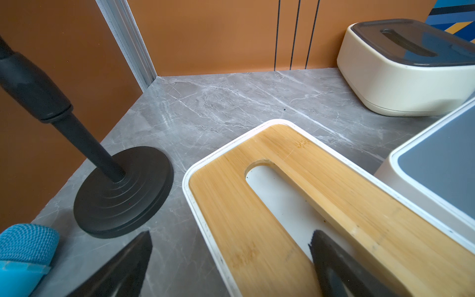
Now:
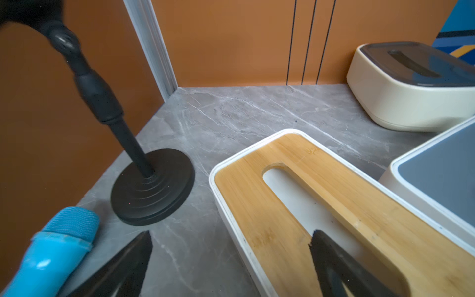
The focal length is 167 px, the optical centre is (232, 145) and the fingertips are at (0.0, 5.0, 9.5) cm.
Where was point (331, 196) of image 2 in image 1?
[324, 198]
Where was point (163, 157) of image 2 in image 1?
[136, 156]
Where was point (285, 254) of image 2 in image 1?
[270, 275]
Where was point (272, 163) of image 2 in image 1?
[256, 160]
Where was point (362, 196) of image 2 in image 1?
[360, 196]
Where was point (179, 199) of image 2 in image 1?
[155, 204]
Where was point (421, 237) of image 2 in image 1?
[429, 244]
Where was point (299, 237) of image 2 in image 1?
[287, 252]
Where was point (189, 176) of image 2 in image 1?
[167, 177]
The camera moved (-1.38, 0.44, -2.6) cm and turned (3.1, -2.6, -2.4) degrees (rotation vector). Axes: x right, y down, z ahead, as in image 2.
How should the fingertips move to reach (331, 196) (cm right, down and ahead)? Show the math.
Same point in image 1: (324, 198)
Lens distortion: small
Without the rotation = (324, 198) rotated by (-3.1, 2.6, 2.4) degrees = (333, 214)
Disparity in y = 214 - 196 = 18 px
Pixels from centre = 214 - 145 = 69 px
Depth = (focal length * move down - pixels from centre * move ahead) / disparity = (167 * 0.44 - 69 * (-2.6)) / 18 = (73.48 - (-179.4)) / 18 = 252.88 / 18 = 14.0 cm
Right of the camera ~ 8.3 cm
Down from the camera ~ 4.0 cm
From the fingertips = (right, down, depth) - fingertips = (8.3, 4.0, 14.0) - (0.0, 5.0, 9.5) = (8.3, -1.0, 4.5) cm
Between the fingers? no
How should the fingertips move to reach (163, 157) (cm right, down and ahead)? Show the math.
Same point in image 1: (136, 156)
Lens distortion: small
Without the rotation = (136, 156) rotated by (-3.1, 2.6, 2.4) degrees = (145, 161)
Disparity in x = 145 - 163 = -18 px
Pixels from centre = 145 - 232 = -87 px
Depth = (focal length * move right - pixels from centre * move ahead) / disparity = (167 * (-1.38) - (-87) * (-2.6)) / (-18) = (-230.46 - 226.2) / (-18) = -456.66 / (-18) = 25.4 cm
Right of the camera ~ -10.5 cm
Down from the camera ~ 1.6 cm
From the fingertips = (right, down, depth) - fingertips = (-10.5, 1.6, 25.4) - (0.0, 5.0, 9.5) = (-10.5, -3.4, 15.9) cm
Between the fingers? no
